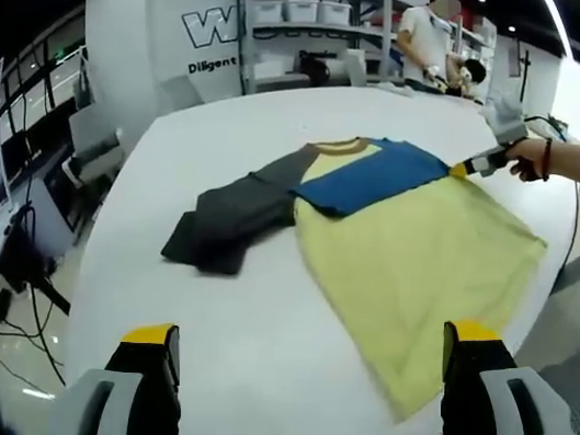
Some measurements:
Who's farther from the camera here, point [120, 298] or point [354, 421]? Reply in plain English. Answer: Point [120, 298] lies farther out.
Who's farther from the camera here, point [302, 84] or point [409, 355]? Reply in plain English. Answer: Point [302, 84] lies farther out.
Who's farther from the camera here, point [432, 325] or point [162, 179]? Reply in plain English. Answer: Point [162, 179] lies farther out.
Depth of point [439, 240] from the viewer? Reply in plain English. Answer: Roughly 24.1 cm.
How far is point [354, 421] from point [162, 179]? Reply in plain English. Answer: Roughly 46.7 cm in a straight line.
